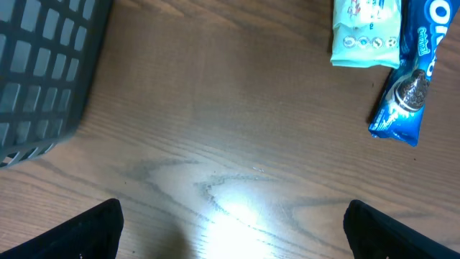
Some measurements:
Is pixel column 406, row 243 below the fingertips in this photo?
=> Yes.
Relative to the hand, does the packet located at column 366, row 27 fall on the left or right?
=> My answer: right.
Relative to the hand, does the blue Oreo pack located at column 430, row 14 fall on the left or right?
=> My answer: right.
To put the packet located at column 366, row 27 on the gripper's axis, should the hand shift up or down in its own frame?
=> The gripper should go up.
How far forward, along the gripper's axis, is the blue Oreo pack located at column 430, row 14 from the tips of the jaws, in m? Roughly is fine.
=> Approx. 0.20 metres.
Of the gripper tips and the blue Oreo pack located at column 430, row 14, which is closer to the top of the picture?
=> The blue Oreo pack located at column 430, row 14 is closer to the top edge than the gripper tips.
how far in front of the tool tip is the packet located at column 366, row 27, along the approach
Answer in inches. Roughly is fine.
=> Estimated 8 inches.
